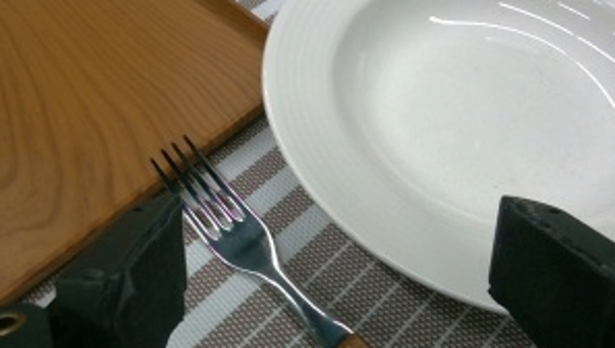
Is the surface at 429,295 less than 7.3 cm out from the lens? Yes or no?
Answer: no
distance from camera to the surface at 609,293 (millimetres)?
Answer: about 67 mm
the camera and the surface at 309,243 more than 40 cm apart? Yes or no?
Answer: no
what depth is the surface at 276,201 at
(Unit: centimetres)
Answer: about 19.5 cm
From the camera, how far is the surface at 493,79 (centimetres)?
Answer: about 22.3 cm
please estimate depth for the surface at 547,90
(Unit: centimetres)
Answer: about 22.0 cm
